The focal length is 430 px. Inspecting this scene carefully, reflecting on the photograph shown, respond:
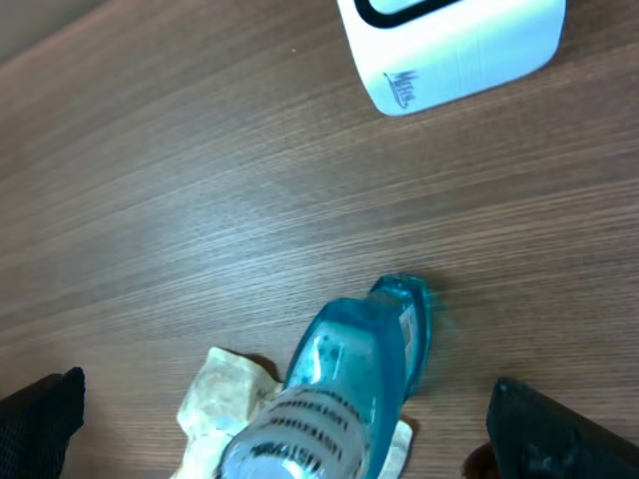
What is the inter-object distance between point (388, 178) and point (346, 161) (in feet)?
0.094

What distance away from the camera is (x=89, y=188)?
1.158 ft

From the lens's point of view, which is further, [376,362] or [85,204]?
[85,204]

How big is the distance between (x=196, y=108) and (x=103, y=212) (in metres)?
0.121

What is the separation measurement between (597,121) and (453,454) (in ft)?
0.642

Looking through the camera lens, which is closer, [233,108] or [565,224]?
[565,224]

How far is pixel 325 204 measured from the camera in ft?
0.921

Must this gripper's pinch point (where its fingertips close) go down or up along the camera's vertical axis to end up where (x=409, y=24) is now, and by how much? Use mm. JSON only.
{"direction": "up", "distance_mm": 132}

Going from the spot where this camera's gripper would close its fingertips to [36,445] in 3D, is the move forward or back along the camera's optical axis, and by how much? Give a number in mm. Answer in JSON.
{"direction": "back", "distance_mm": 18}

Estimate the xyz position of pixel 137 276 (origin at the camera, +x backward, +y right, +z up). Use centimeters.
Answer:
(-33.5, -14.6, -2.9)

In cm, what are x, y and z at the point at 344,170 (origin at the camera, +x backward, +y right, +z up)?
(-27.6, 1.5, 4.3)

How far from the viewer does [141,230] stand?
0.333 meters

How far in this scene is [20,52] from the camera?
0.386m

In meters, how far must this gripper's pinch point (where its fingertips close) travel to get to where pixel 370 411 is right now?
0.049

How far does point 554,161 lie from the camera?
23.8 centimetres

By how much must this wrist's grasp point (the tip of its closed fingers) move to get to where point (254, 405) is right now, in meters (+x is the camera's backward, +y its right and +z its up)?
(-0.177, -0.032, -0.071)

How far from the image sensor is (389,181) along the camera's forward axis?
26.7 cm

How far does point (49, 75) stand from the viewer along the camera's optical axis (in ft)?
1.218

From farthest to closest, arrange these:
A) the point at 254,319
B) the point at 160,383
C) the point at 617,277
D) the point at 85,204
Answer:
the point at 85,204, the point at 160,383, the point at 254,319, the point at 617,277

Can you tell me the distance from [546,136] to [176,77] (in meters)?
0.254

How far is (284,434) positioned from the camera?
0.103m

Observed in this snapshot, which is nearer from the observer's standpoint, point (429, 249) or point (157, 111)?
point (429, 249)

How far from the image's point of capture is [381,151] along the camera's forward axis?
26.9cm

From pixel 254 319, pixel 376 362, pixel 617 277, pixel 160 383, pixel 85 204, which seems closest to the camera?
pixel 376 362

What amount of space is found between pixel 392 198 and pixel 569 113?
100mm

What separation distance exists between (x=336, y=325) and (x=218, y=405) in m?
0.172

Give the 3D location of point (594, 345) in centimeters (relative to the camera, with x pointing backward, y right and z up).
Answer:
(-23.2, 13.9, -5.4)
